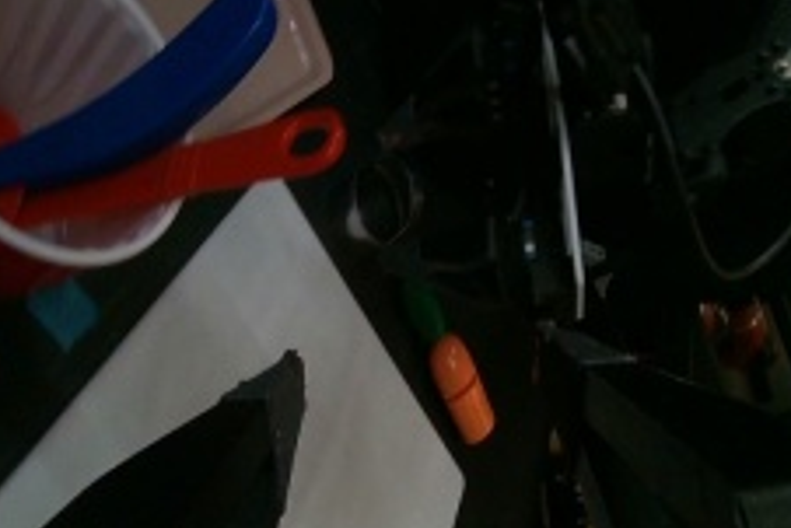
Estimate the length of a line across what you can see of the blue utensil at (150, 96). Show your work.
Real size ≈ 12.7 cm
Edge pixels: (16, 187), (274, 12)
Apparent size = √((274 − 16)² + (187 − 12)²) = 312 px
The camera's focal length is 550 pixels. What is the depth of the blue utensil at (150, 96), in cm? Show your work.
Depth = focal length × real size ÷ apparent size = 550 × 12.7 ÷ 312 = 22.4 cm
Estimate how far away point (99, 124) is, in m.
0.23
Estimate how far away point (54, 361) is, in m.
0.28
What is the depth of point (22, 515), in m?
0.26
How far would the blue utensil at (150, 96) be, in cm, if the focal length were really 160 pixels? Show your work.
Depth = focal length × real size ÷ apparent size = 160 × 12.7 ÷ 312 = 6.5 cm
